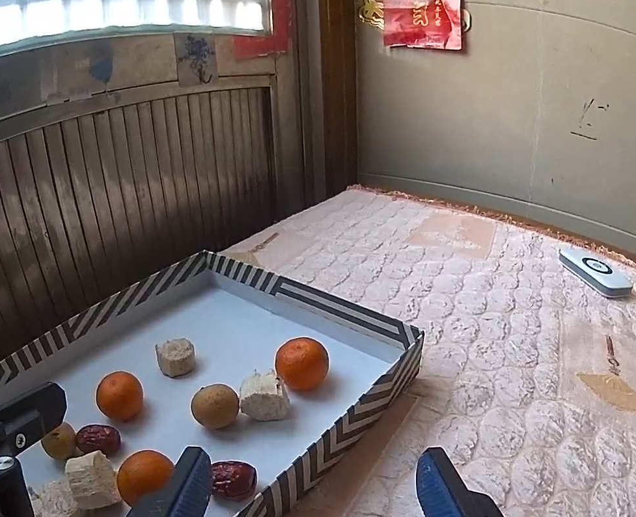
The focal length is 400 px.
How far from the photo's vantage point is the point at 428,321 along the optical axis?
1.046 feet

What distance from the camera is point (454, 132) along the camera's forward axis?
2.463 feet

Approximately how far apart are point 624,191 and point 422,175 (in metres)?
0.42

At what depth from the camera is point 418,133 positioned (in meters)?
0.79

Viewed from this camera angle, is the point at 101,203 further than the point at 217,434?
Yes

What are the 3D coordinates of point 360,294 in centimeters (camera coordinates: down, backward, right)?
(3.3, -36.3, 3.9)

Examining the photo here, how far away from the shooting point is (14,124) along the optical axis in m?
0.31

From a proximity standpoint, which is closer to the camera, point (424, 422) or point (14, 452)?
point (14, 452)

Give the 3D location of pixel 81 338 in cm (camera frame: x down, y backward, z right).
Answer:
(5.5, -27.8, -19.1)

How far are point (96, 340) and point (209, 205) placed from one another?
344mm

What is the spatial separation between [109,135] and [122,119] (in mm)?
28

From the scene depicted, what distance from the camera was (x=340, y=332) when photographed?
0.29m

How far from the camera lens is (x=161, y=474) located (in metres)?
0.16

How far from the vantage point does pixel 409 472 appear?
7.43 inches

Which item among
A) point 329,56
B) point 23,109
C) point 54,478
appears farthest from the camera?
point 329,56

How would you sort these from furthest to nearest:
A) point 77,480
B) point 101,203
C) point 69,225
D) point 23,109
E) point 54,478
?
point 101,203, point 69,225, point 23,109, point 54,478, point 77,480

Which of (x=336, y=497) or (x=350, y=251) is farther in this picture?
(x=350, y=251)

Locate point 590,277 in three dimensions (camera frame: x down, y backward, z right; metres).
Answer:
(0.002, -0.385, 0.311)

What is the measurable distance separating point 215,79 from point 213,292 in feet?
1.16

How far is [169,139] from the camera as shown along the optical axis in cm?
50.9

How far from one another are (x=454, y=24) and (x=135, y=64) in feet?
1.86

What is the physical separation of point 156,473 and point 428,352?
0.20 meters

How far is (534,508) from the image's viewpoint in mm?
160
